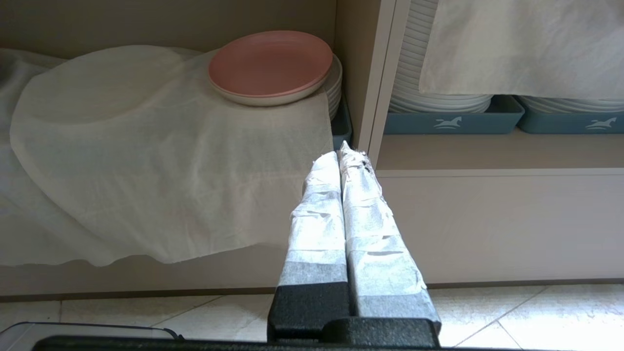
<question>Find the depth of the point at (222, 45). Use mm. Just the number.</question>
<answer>650</answer>
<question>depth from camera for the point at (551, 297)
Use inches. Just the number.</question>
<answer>28.7</answer>
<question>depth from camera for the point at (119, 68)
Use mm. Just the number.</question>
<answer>538</answer>
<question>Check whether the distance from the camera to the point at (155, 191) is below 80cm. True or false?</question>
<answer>true</answer>
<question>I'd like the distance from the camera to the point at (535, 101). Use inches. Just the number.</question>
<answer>19.8</answer>
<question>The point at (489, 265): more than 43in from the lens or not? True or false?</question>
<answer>false</answer>
